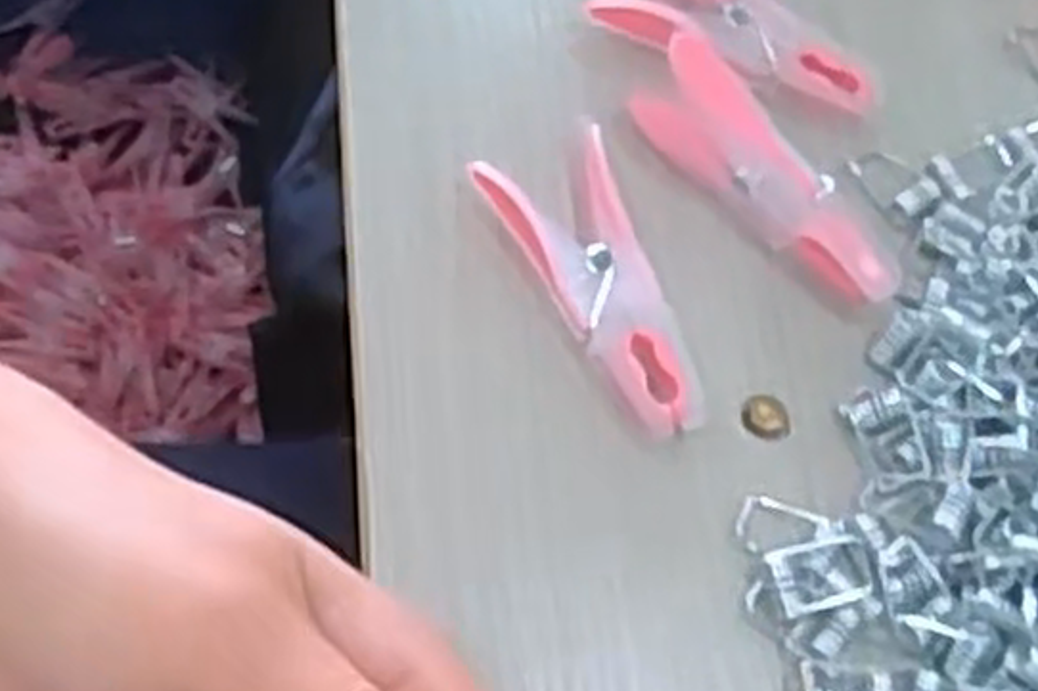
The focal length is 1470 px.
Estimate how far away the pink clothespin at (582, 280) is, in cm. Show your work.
Endpoints: (580, 136), (698, 425)
Real size ~ 7.5 cm
Size in pixels = sqrt((698 - 580)**2 + (425 - 136)**2) = 312 px
Depth = focal length * real size / size in pixels = 1470 * 7.5 / 312 = 35.3 cm
